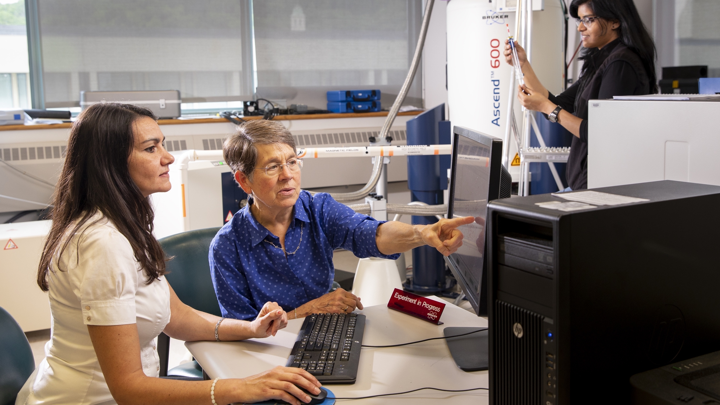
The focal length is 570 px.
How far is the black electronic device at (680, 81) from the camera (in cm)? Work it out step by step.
Opposite edges: (662, 76), (707, 76)
Real span ≈ 24.3 cm
Apparent span = 707 - 662 = 45 px
Depth = focal length · real span / apparent span = 570 · 24.3 / 45 = 307.8 cm
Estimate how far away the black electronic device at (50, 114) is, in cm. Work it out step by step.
Opposite edges: (25, 112), (71, 113)
Real span ≈ 29.6 cm
Apparent span = √((71 - 25)² + (113 - 112)²) = 46 px
Depth = focal length · real span / apparent span = 570 · 29.6 / 46 = 366.8 cm
